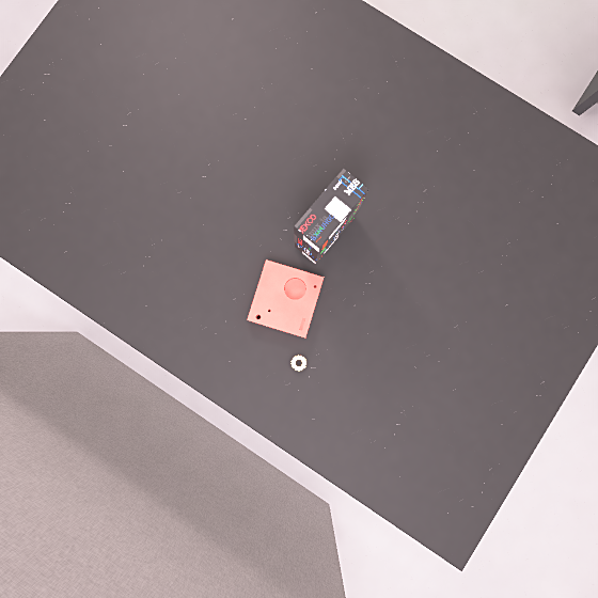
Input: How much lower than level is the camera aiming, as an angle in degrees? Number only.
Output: 85
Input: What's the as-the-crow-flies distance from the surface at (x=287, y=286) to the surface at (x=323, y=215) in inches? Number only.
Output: 7
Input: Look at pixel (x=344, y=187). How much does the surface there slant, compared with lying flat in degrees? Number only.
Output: 0
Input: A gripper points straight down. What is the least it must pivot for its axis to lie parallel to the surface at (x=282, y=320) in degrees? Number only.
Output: 90
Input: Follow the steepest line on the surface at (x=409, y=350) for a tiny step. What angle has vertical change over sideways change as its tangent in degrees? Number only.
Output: 0
